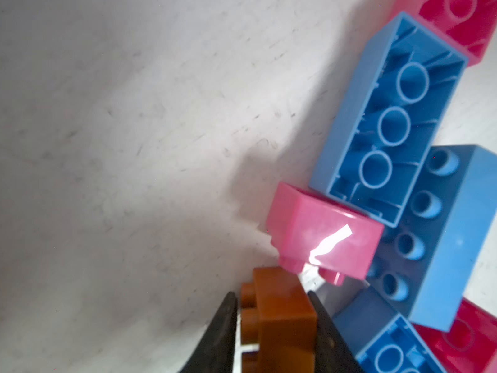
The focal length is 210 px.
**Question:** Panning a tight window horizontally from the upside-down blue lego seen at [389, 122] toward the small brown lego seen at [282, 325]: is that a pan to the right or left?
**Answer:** left

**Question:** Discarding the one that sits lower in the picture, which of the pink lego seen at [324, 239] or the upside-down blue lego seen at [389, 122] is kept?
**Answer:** the upside-down blue lego

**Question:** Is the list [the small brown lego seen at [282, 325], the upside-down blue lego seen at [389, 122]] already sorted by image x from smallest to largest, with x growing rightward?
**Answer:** yes

